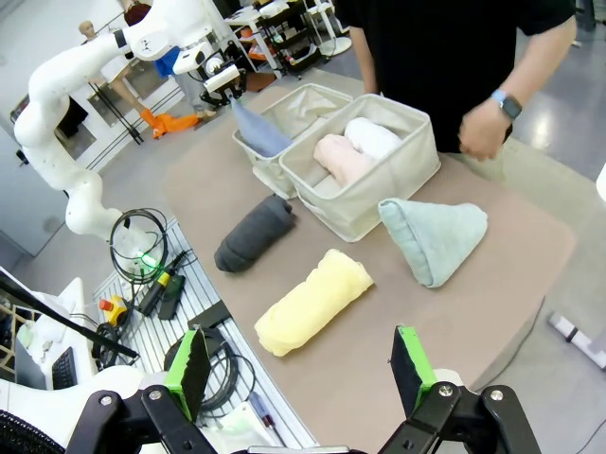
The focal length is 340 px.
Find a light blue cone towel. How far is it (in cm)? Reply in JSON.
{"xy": [258, 131], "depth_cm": 83.7}
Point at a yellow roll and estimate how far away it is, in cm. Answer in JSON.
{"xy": [312, 300], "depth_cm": 58.3}
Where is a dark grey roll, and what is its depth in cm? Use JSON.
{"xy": [254, 234], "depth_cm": 74.3}
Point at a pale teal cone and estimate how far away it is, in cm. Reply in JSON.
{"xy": [434, 237], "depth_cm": 50.1}
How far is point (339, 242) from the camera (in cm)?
71.5
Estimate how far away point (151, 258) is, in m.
1.118
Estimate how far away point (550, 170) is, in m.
1.506
